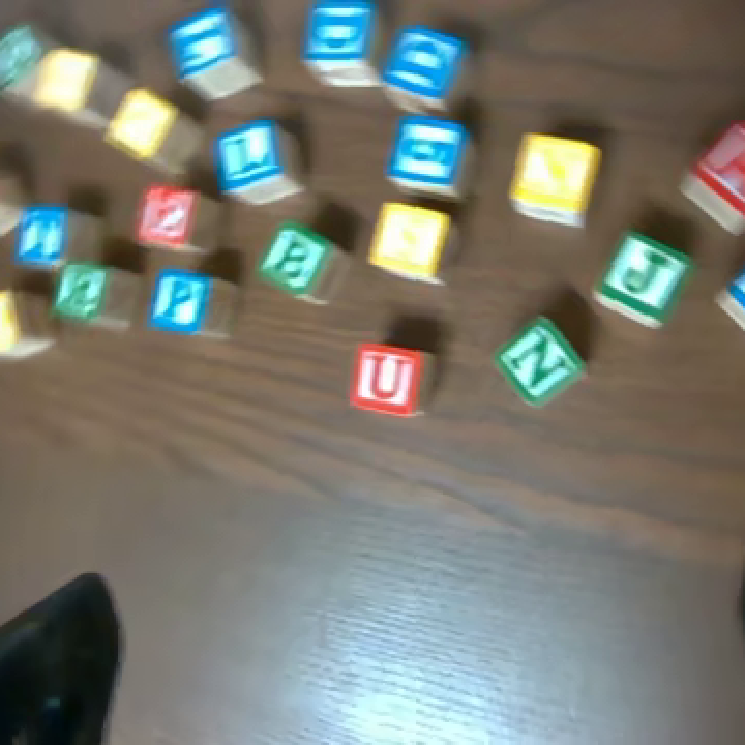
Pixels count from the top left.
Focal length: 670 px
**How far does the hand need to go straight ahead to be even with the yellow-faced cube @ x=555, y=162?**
about 0.24 m

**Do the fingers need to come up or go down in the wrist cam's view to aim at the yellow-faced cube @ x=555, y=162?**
up

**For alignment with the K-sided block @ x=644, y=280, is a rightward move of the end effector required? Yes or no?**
yes

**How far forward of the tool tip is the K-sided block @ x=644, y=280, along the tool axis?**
about 0.20 m

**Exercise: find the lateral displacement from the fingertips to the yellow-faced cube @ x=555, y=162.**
0.06 m to the right

